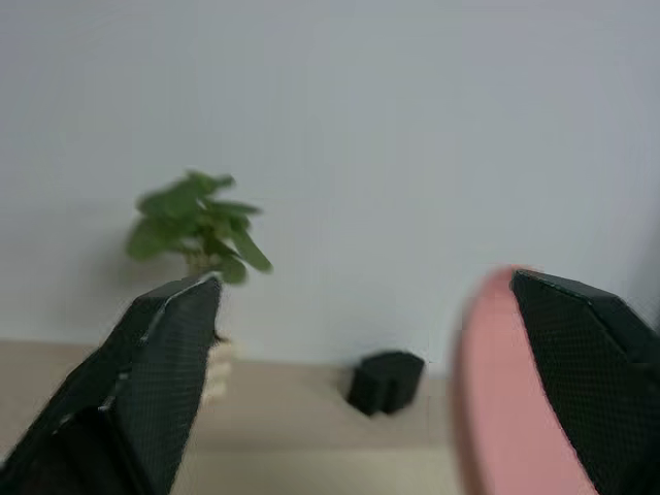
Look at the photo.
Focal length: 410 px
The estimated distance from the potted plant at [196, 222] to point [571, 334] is 433 mm.
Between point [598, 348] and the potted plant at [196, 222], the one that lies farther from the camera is the potted plant at [196, 222].
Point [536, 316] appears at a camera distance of 92 mm.
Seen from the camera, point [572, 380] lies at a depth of 77 mm.
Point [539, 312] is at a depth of 90 mm.
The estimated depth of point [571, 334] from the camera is 77 mm.
